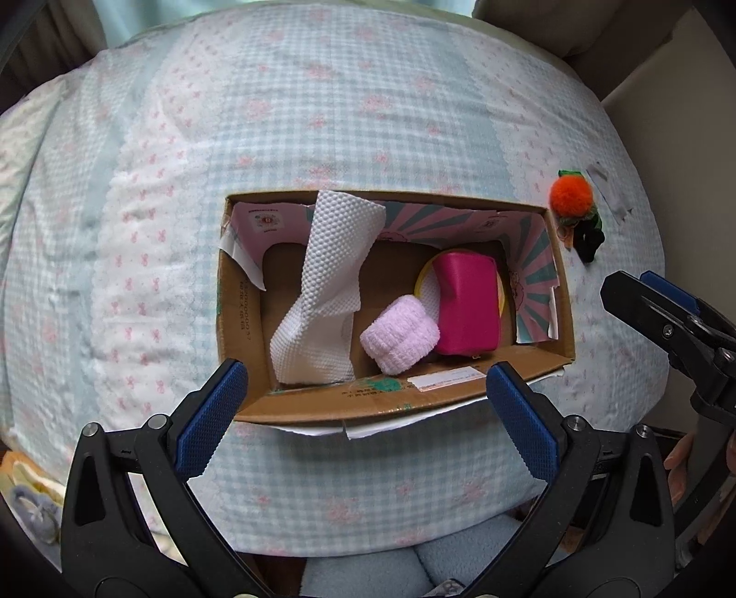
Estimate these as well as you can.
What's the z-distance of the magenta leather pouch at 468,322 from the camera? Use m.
0.258
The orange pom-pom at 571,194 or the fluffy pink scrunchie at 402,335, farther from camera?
orange pom-pom
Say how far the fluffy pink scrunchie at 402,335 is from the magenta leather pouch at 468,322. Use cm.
6.8
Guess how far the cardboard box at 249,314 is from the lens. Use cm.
23.9
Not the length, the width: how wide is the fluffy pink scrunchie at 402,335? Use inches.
2.5
